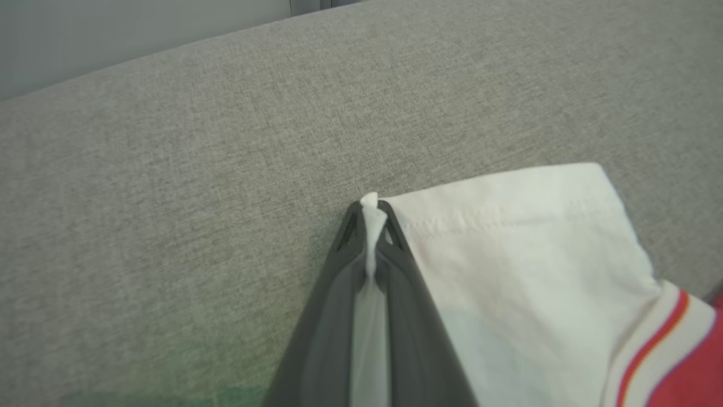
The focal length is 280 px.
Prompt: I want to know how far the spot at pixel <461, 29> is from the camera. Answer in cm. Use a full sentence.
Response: The camera is separated from the spot at pixel <461, 29> by 12.9 cm.

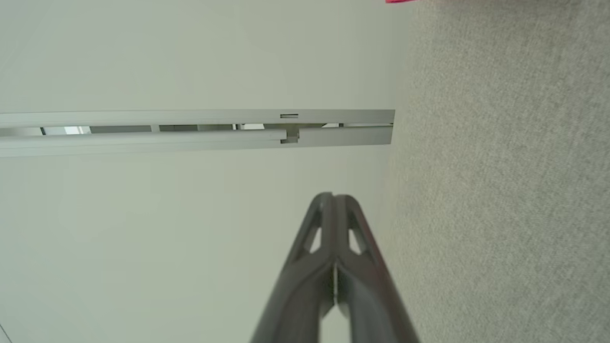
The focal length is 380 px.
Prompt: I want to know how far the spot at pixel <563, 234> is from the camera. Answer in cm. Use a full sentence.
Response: The camera is separated from the spot at pixel <563, 234> by 15.9 cm.

